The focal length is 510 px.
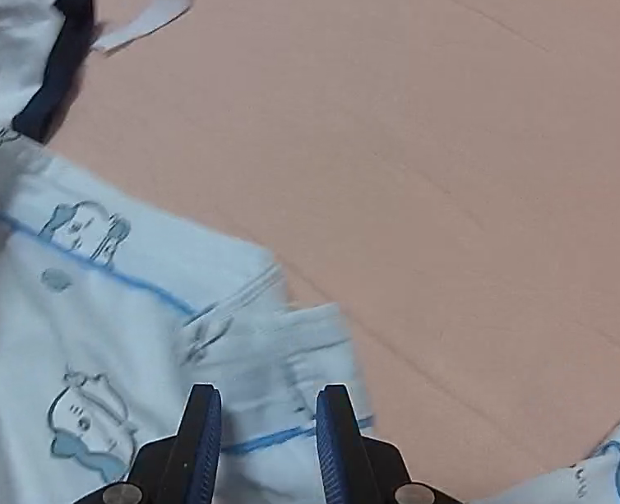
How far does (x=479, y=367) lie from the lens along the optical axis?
0.507 ft

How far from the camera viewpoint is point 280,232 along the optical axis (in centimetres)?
17.9

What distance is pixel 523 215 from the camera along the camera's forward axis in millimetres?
184

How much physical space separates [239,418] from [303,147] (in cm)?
10.8

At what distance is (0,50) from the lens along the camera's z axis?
0.208 metres

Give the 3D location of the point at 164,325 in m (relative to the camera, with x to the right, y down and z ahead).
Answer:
(-0.047, 0.023, 0.157)

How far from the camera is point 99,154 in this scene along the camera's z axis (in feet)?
0.655

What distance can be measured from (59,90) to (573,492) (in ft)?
0.867

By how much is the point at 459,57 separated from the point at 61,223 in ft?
0.636

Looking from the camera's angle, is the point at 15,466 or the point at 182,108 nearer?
the point at 15,466

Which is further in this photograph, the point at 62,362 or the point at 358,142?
the point at 358,142

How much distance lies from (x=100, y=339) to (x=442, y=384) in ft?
0.365

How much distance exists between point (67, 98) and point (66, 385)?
144 millimetres

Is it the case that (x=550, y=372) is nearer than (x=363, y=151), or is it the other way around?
(x=550, y=372)

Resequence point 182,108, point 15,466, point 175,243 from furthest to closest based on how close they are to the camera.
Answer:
point 182,108, point 175,243, point 15,466

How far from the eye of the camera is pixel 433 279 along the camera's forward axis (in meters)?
0.170

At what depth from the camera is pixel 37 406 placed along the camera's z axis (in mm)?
144

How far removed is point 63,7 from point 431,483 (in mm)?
277

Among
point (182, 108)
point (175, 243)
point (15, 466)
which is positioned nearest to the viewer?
point (15, 466)

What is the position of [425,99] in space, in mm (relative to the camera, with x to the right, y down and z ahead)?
(51, -67, 214)

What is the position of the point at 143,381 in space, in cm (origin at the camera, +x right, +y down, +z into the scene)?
(-5.1, 4.0, 14.8)

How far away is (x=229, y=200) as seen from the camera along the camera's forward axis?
18.6cm

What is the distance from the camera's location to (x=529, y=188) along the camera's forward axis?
0.189 metres
